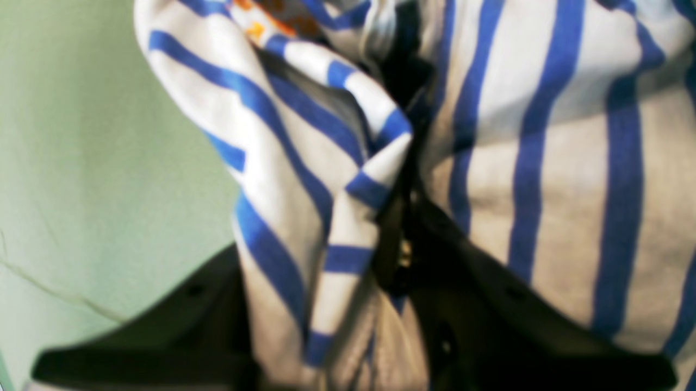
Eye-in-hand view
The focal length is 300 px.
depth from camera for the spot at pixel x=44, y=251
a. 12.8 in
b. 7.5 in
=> b
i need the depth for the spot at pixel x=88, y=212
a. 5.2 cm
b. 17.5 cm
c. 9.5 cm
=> b
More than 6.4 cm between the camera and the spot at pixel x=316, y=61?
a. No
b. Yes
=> b
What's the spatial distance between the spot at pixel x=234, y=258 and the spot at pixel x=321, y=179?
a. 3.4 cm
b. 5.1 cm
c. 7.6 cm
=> a
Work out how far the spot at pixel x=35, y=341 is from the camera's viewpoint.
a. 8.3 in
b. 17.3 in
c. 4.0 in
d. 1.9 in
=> a
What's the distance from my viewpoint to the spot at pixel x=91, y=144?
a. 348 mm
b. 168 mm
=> b
